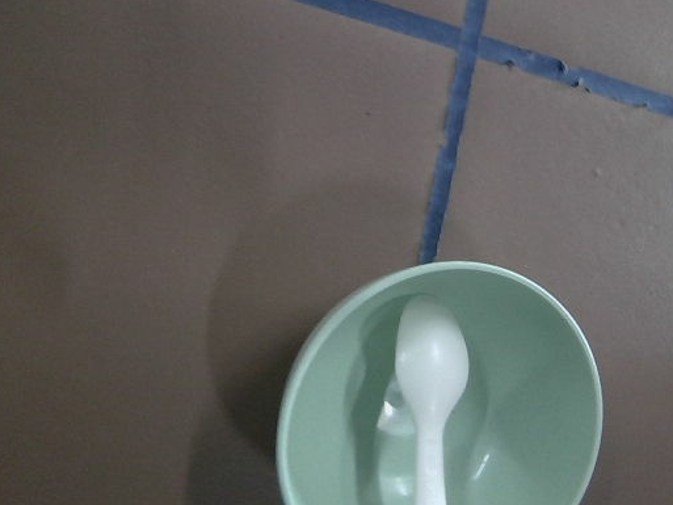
Query: What's the distance from my viewpoint to the point at (1, 289) in cm?
Result: 24.2 cm
Query: Tell me the distance between the point at (510, 286) and the point at (76, 167). Use cm.
Result: 18.0 cm
Query: Work out how far the point at (76, 167) is from the camera's viewpoint. Use cm.
Result: 24.4 cm
